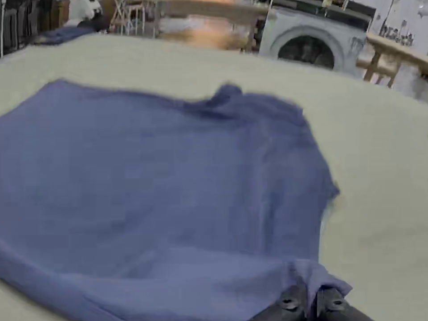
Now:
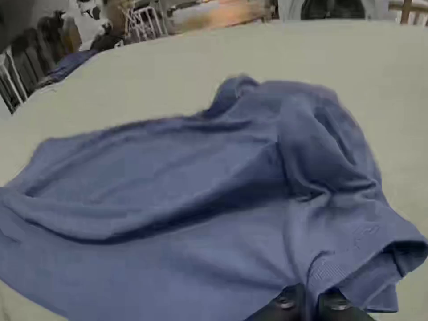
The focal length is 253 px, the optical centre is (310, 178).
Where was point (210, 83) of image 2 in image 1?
[204, 82]
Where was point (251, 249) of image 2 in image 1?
[224, 199]
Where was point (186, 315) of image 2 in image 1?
[162, 238]
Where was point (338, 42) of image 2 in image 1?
[308, 82]
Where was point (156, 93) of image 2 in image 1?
[150, 81]
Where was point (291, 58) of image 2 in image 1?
[268, 84]
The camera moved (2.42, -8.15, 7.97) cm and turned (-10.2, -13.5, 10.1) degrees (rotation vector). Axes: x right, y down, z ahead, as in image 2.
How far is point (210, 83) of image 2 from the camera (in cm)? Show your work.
In image 1: (204, 82)
Lens distortion: too large to triangulate
Estimated depth ≈ 45.1 cm
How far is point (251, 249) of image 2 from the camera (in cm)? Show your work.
In image 1: (224, 199)
Lens distortion: small
With the camera's turn undone = (224, 199) rotated by (10.2, 13.5, -10.1) degrees = (287, 163)
Disparity in y = 163 - 249 = -86 px
Pixels from centre = 163 - 178 = -15 px
Depth = (focal length * move down - pixels from centre * move ahead) / disparity = (253 * (-8.15) - (-15) * 7.97) / (-86) = (-2061.95 - (-119.55)) / (-86) = -1942.4 / (-86) = 22.6 cm
